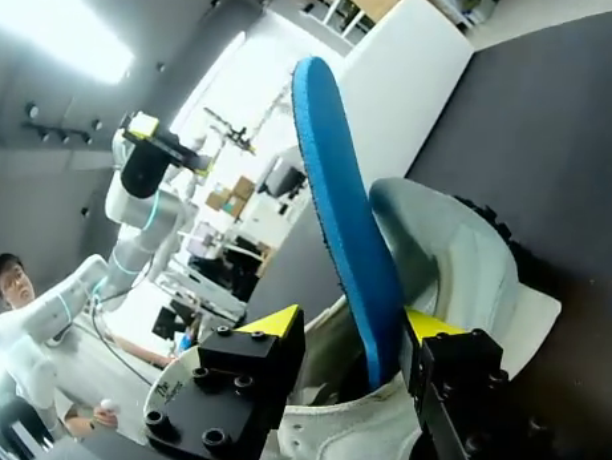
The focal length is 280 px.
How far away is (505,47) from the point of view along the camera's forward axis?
0.252 meters

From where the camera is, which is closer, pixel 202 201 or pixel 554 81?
pixel 554 81

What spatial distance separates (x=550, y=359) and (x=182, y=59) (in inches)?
214.59

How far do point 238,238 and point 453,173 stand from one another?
4.492 meters

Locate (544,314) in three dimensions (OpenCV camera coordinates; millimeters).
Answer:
(129, 51, 109)

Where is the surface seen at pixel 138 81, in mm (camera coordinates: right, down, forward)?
(-2808, -2240, 3477)

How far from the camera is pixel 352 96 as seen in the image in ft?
1.001

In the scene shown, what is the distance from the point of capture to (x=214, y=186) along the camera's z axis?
4311 millimetres

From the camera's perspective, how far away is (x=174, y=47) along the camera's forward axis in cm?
368.0

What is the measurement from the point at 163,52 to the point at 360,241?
5084 mm

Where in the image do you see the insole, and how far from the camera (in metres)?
[340, 201], 0.097 metres

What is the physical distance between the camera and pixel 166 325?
4.639m

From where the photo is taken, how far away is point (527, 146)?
0.174m

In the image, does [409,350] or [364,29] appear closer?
[409,350]

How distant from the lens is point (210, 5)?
353.2 centimetres

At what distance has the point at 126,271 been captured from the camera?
24.49 inches

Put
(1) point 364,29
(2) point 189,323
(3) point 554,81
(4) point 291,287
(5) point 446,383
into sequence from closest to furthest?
(5) point 446,383 → (3) point 554,81 → (4) point 291,287 → (2) point 189,323 → (1) point 364,29

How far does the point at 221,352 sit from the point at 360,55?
0.343 meters
